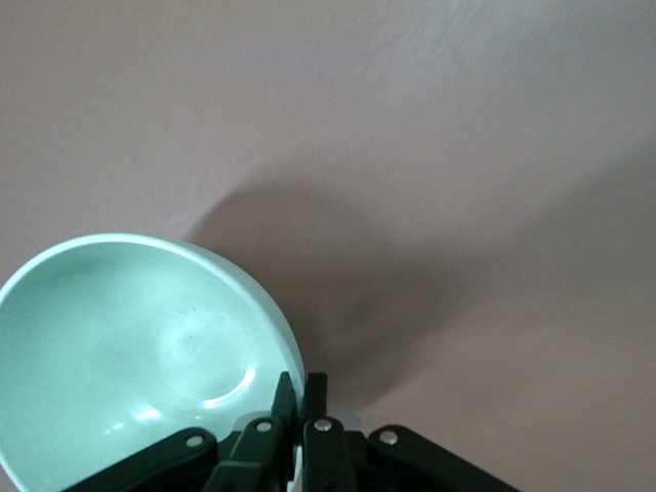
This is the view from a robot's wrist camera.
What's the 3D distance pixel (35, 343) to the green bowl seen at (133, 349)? 39 millimetres.
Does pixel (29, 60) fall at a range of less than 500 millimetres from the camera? Yes.
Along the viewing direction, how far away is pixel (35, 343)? 151 millimetres.
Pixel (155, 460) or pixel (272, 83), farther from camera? Pixel (272, 83).
